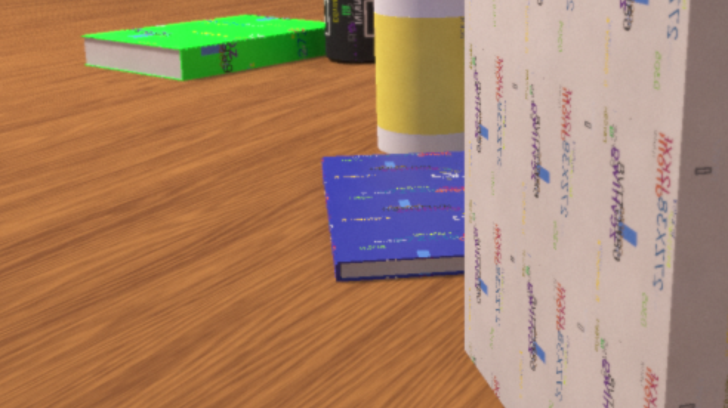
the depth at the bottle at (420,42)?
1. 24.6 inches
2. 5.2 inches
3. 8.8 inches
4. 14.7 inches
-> 1. 24.6 inches
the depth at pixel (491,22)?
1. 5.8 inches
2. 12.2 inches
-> 2. 12.2 inches
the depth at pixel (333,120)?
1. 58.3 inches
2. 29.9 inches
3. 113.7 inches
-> 2. 29.9 inches
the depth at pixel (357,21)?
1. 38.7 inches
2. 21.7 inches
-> 1. 38.7 inches
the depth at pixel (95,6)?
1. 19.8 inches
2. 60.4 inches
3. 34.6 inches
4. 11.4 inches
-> 2. 60.4 inches
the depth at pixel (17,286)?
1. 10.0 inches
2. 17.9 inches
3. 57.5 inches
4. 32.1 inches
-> 2. 17.9 inches
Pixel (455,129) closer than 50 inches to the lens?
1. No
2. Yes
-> 2. Yes
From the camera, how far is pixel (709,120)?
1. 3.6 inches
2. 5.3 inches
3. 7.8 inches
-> 3. 7.8 inches
